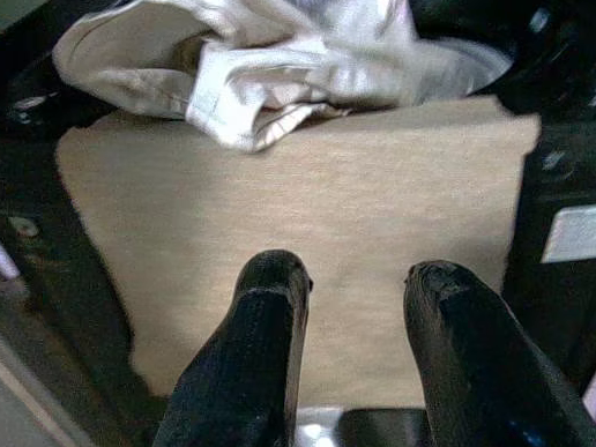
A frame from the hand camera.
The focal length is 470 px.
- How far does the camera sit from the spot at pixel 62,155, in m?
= 0.321
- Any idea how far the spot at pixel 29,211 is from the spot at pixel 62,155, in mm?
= 78
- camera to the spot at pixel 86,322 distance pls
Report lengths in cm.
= 43.4
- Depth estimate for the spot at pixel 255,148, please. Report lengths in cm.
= 27.8
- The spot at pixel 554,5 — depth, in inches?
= 16.1
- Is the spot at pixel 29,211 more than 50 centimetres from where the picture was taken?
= No.
